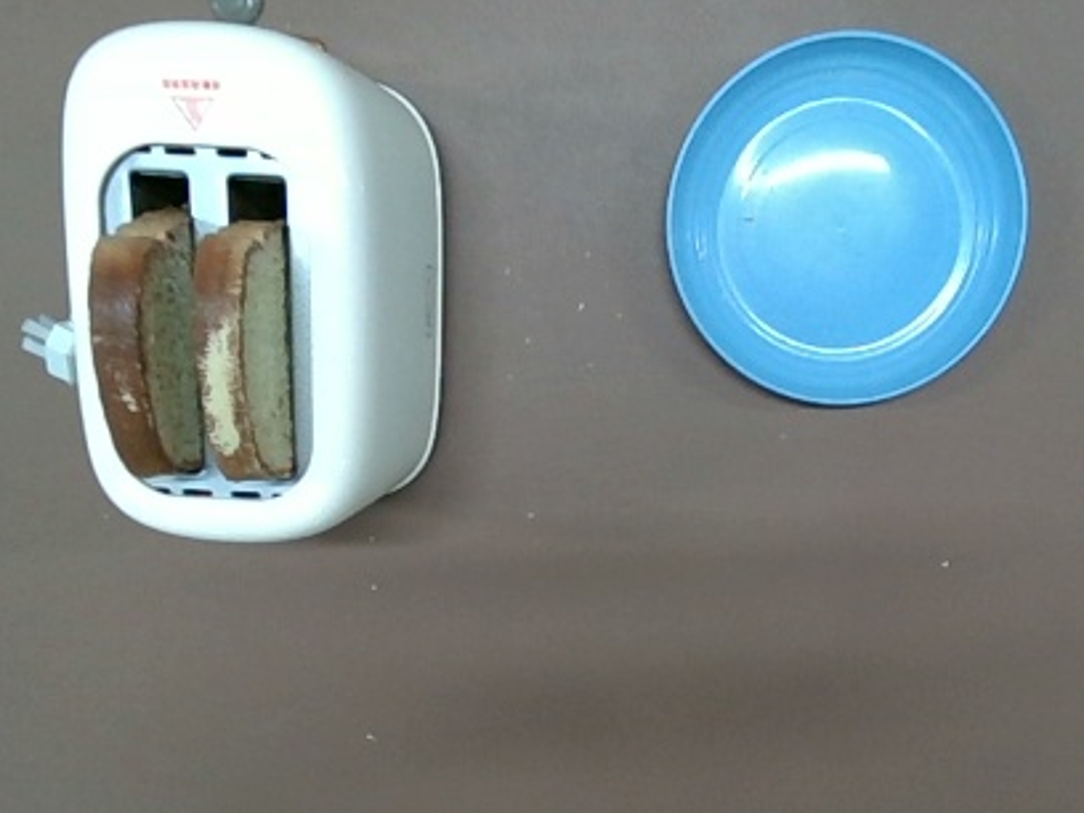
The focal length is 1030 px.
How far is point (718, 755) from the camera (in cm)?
66.8
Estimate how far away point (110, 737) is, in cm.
66.6
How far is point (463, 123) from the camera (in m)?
0.577
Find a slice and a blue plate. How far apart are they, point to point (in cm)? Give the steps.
Slice: at (139, 267), depth ≈ 39.3 cm
Blue plate: at (848, 195), depth ≈ 57.9 cm
Gap in the image plane ≈ 31.9 cm
Depth gap = 57.9 − 39.3 = 18.6 cm
Total distance = √(gap in the image plane² + depth gap²) = √(31.9² + 18.6²) = 36.9 cm
